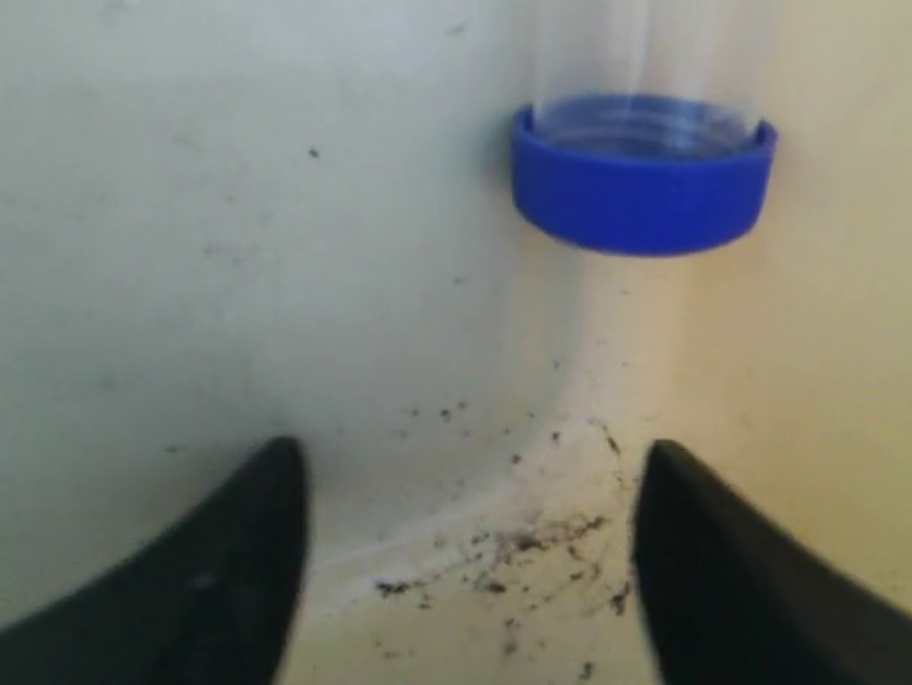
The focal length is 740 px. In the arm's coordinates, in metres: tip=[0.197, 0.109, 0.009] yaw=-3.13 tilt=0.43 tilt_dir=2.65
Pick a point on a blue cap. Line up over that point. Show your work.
Blue cap: pixel (610, 203)
Going straight down, the gripper lands at: (444, 436)
Gap right in the picture ≈ 0.013 m
Gap up in the picture ≈ 0.054 m
Picture right, in the arm's axes = (cos(yaw), sin(yaw)) = (cos(-3.13), sin(-3.13)) = (-1.000, -0.012)
Picture up, in the arm's axes = (-sin(yaw), cos(yaw)) = (0.012, -1.000)
Move = gap right × picture right + gap up × picture up = 0.013 × (-1.000, -0.012) + 0.054 × (0.012, -1.000) = (-0.012, -0.054) m
New position = tip + move = (0.197, 0.109) + (-0.012, -0.054) = (0.185, 0.055) m
Distance to move = √((-0.012)² + (-0.054)²) = 0.055 m
Lined up before the move (within 0.02 m)? 0.055 ≥ 0.02, so no
